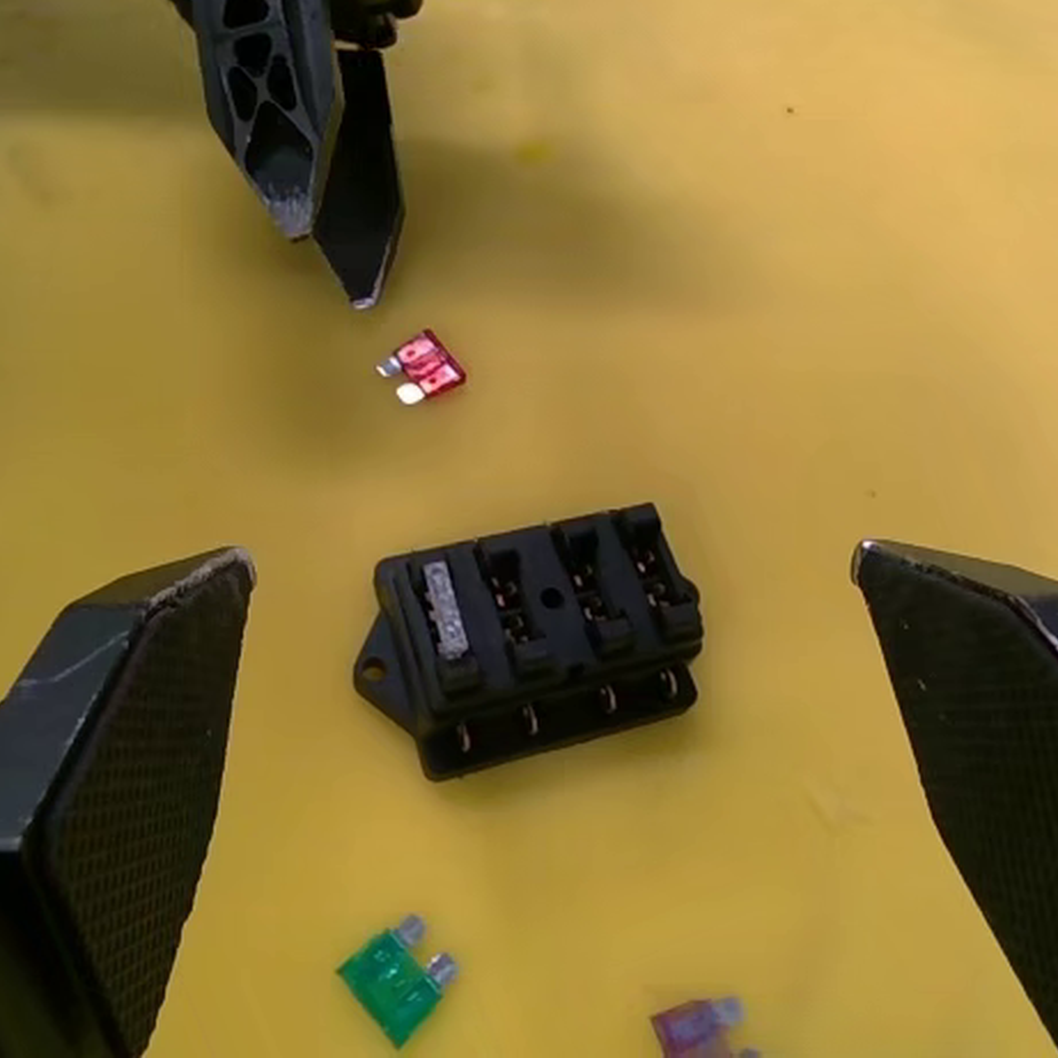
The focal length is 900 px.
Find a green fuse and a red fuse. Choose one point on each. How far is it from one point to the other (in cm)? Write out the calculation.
Green fuse: at (393, 981), depth ~ 16.9 cm
Red fuse: at (425, 370), depth ~ 24.0 cm
Offset across the image ~ 12.7 cm
Depth offset = 24.0 - 16.9 = 7.1 cm
Total distance = sqrt(offset across the image**2 + depth offset**2) = sqrt(12.7**2 + 7.1**2) = 14.5 cm
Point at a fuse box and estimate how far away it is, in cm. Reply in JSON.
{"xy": [538, 639], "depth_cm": 18.2}
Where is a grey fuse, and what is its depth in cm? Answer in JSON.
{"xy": [453, 620], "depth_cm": 18.3}
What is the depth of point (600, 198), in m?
0.280
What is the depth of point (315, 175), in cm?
17.5
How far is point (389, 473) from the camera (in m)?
0.227
